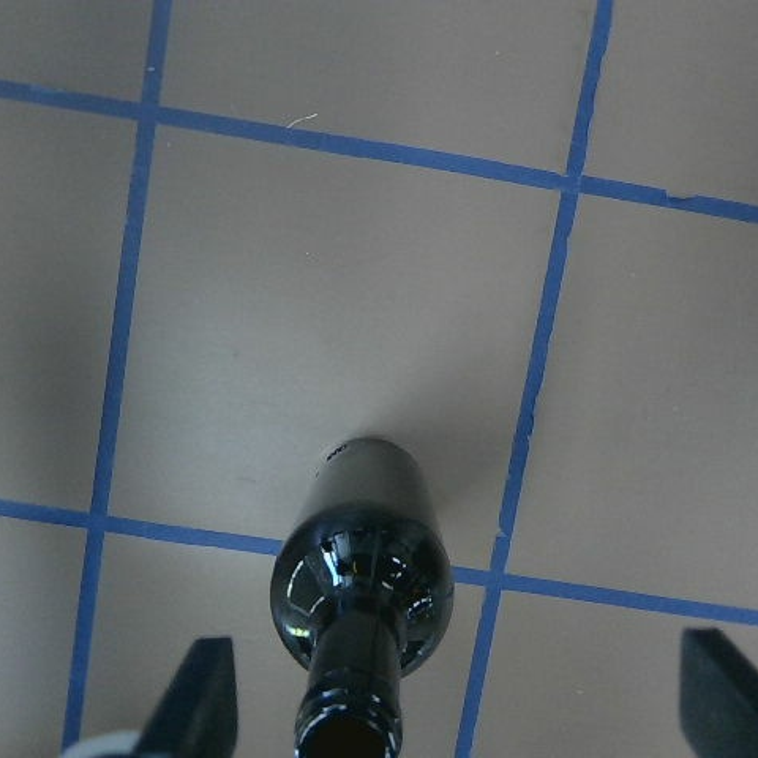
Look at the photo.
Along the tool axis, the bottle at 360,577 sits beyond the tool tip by 10 centimetres.
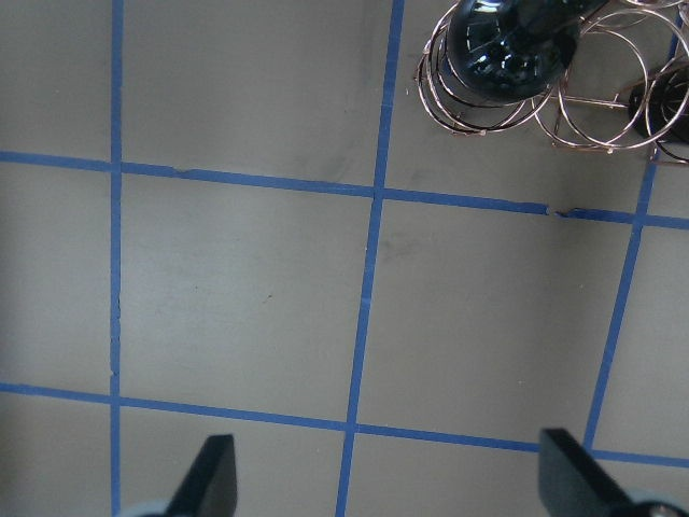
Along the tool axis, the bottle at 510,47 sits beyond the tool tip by 11 centimetres.
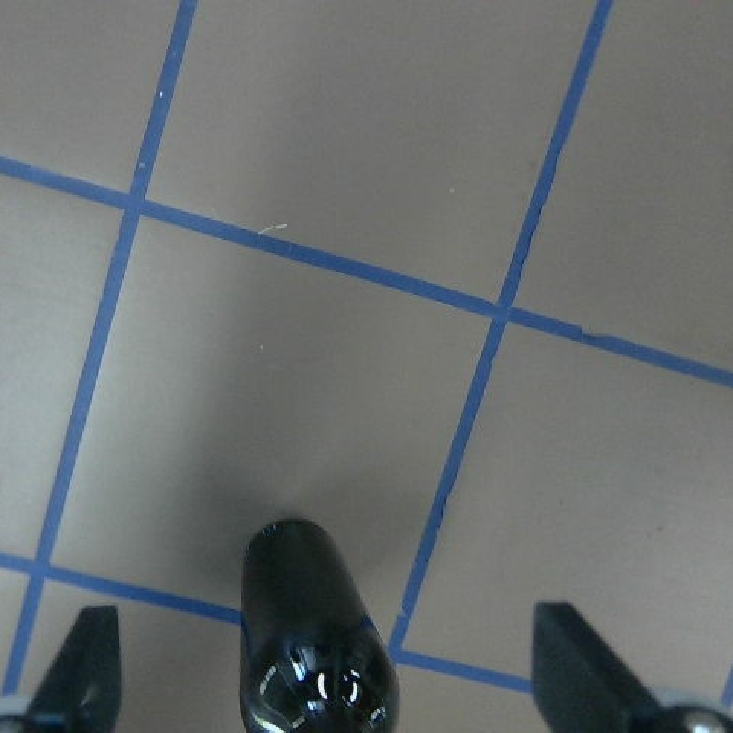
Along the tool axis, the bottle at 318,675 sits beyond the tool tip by 14 centimetres.
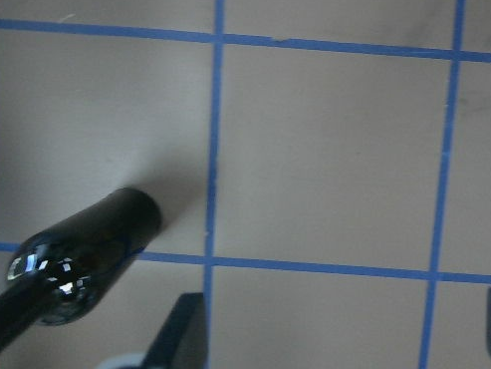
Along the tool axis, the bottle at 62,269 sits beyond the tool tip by 17 centimetres.
